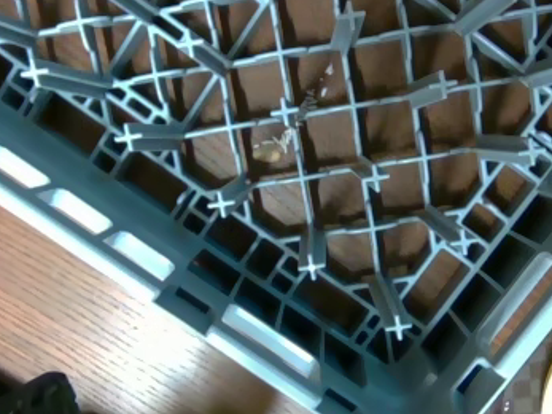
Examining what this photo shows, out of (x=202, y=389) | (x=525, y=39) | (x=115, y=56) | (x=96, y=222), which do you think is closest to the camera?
(x=96, y=222)

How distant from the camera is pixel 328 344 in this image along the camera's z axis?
32.0 centimetres

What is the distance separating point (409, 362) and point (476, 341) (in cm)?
6.2

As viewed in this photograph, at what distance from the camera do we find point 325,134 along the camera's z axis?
329 mm

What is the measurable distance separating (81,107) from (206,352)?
7.11 inches

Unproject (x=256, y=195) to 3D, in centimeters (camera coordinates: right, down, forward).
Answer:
(-1.2, -0.8, 33.9)

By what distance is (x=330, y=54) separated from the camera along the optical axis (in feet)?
1.056

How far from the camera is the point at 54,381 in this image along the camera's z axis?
93 mm

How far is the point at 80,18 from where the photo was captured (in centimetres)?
31.8

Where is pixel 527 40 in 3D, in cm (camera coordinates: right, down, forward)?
(15.2, -10.1, 30.2)

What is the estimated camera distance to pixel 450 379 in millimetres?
276

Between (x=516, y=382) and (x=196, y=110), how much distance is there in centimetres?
28.2

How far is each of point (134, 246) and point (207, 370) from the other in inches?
5.06

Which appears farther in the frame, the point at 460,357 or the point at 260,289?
the point at 260,289

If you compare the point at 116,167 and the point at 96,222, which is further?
the point at 116,167

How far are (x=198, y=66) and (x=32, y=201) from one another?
0.128 m

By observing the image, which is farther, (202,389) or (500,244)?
(202,389)

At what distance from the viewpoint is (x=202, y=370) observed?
36.5 centimetres

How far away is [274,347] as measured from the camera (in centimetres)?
26.9

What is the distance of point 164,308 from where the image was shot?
0.251 metres

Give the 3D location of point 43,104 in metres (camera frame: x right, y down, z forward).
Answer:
(-0.144, -0.064, 0.333)

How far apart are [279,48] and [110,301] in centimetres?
20.4

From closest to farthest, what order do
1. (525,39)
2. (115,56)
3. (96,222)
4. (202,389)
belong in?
(96,222) < (525,39) < (115,56) < (202,389)
